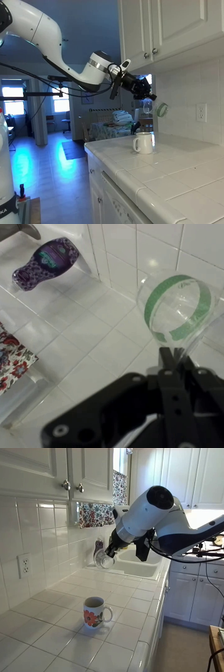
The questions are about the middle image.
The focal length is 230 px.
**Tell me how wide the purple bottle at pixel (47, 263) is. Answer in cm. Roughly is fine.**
about 10 centimeters

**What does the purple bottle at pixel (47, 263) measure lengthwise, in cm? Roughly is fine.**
about 22 centimeters

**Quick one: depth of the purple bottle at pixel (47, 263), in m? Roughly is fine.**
about 0.69 meters

